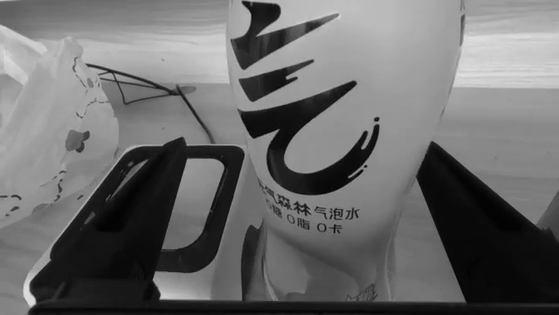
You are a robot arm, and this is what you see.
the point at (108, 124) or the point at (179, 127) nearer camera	The point at (108, 124).
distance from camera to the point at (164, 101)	47.3 cm.
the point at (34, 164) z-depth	22.9 cm.
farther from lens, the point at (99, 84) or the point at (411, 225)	The point at (99, 84).
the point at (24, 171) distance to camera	22.1 cm.
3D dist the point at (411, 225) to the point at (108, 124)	32.6 cm.
